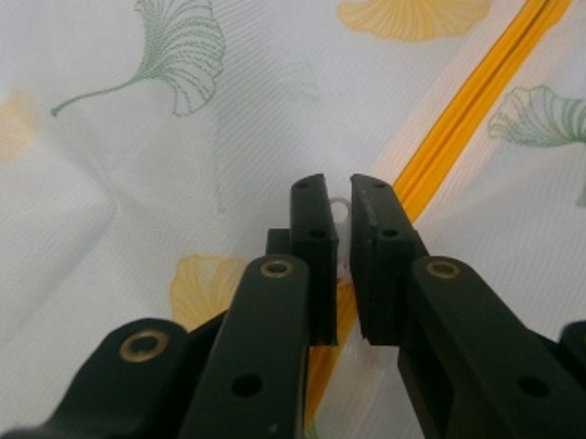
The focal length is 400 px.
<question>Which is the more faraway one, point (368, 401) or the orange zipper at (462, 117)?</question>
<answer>The orange zipper at (462, 117) is the more distant one.</answer>
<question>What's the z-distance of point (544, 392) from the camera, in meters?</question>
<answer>I'd say 0.044 meters.</answer>
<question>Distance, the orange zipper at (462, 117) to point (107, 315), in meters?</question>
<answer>~0.121 meters</answer>
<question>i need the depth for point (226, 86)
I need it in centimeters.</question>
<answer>I'd say 13.2 centimeters.</answer>
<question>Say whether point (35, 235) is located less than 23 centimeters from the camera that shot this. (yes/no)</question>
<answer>Yes</answer>
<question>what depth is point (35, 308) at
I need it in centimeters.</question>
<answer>Maybe 11.0 centimeters.</answer>
